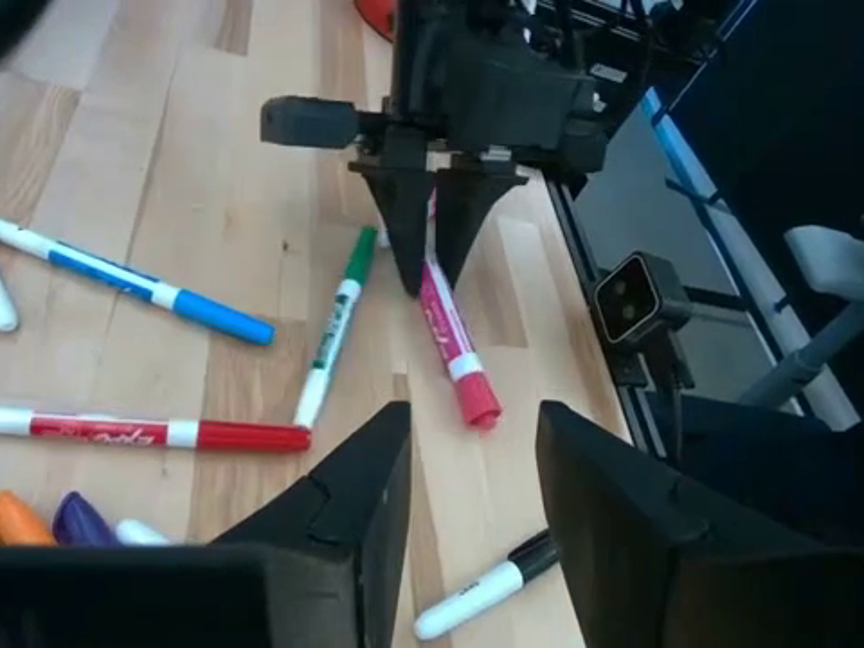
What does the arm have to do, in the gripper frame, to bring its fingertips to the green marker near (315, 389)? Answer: left 6.1 centimeters, down 6.3 centimeters and forward 14.8 centimeters
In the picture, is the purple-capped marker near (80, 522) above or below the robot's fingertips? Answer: below
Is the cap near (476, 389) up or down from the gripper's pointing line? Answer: down
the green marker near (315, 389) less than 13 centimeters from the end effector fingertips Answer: no
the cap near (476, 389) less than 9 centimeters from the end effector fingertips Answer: no
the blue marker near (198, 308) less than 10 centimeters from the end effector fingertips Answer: no
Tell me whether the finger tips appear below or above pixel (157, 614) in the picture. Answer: above
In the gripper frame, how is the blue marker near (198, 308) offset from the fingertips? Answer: left 11.6 centimeters, down 2.8 centimeters and forward 16.1 centimeters
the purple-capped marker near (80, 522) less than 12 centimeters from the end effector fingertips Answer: no
